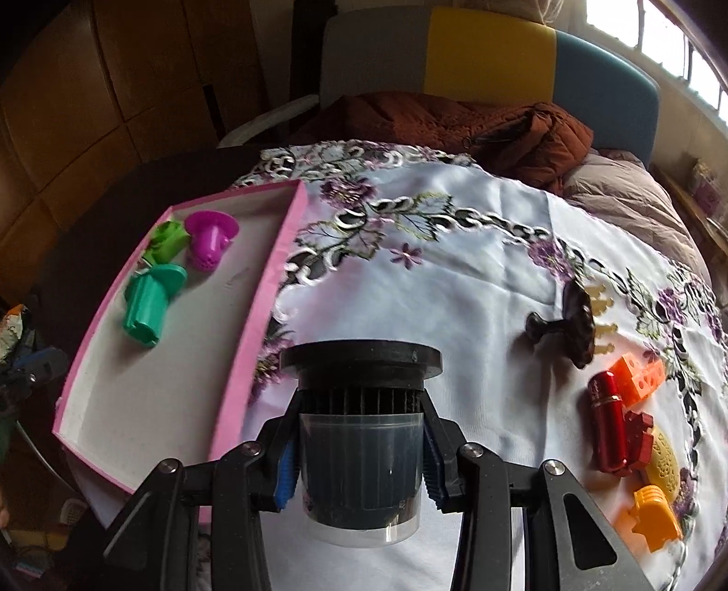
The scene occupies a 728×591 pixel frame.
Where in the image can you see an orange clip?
[651, 518]

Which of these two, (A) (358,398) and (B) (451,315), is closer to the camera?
(A) (358,398)

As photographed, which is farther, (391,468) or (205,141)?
(205,141)

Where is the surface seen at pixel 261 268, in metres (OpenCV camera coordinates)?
(-0.088, -0.024, 0.232)

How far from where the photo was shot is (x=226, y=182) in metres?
0.372

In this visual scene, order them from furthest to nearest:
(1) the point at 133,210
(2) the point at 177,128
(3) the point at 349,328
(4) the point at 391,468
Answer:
(2) the point at 177,128 > (1) the point at 133,210 > (3) the point at 349,328 > (4) the point at 391,468

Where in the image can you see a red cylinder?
(607,423)

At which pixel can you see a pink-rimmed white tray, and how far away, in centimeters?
(265, 293), 18.6 centimeters

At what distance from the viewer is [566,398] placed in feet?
0.499

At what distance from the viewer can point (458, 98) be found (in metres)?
0.655

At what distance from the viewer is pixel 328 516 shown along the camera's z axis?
2.78 inches

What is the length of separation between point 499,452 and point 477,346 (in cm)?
7.3

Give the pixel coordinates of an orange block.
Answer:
(640,379)

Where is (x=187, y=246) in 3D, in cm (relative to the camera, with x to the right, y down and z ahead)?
(-17.8, -5.4, 24.6)

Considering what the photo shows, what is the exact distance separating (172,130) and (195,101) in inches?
6.49

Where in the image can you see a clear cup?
[360, 436]

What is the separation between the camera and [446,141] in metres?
0.491

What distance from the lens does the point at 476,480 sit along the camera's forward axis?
6.0 centimetres

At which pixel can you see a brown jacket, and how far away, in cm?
(501, 131), 48.6 cm

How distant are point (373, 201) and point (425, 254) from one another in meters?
0.100

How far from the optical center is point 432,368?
0.090 metres

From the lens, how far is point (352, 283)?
21.8 centimetres

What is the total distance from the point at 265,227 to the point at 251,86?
4.242 feet
